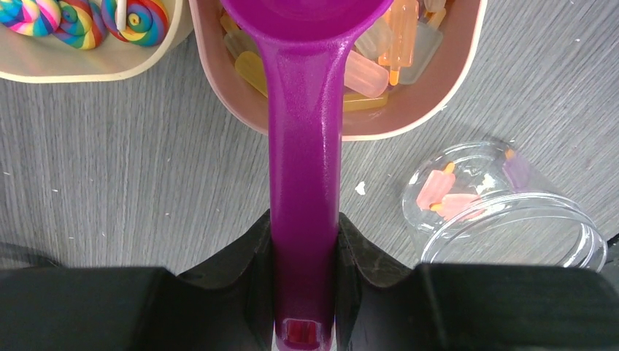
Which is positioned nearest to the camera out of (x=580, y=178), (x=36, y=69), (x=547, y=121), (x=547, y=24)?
(x=36, y=69)

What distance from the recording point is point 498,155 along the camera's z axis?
0.188 m

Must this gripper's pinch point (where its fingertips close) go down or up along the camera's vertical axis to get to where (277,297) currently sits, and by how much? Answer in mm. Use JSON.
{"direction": "down", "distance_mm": 23}

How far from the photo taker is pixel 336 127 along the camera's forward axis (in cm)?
9.0

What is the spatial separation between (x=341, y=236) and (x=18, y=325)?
0.274 ft

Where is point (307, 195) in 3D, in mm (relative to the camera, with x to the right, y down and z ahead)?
(0, 5, 96)

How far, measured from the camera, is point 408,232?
0.739ft

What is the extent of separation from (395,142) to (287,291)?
0.373 ft

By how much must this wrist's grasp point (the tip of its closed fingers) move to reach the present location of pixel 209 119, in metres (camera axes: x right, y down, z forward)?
(-0.053, -0.050, 0.026)

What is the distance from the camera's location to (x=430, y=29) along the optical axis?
0.131 metres

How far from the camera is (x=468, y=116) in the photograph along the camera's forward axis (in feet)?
0.577

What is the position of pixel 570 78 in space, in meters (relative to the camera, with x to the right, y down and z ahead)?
(0.137, -0.052, 0.164)

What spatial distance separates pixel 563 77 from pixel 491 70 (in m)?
0.040

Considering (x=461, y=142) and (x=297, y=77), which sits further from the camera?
(x=461, y=142)

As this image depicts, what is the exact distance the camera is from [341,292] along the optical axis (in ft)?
0.281

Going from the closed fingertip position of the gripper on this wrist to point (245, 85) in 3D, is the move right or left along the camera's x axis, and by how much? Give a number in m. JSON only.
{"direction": "left", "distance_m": 0.025}

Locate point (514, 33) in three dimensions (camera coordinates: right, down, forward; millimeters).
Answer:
(99, -70, 151)

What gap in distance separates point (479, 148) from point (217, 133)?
6.04 inches

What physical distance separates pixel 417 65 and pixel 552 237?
18.4 cm

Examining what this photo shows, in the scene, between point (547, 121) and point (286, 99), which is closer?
point (286, 99)

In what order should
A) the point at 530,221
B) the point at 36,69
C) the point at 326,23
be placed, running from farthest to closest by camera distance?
1. the point at 530,221
2. the point at 36,69
3. the point at 326,23

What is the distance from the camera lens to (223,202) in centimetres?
20.8

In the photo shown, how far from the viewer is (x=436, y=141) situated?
0.605 ft

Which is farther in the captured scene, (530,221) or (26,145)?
(530,221)

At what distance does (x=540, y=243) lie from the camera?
0.233 m

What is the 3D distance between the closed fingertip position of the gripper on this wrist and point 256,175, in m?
0.059

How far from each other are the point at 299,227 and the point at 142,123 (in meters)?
0.128
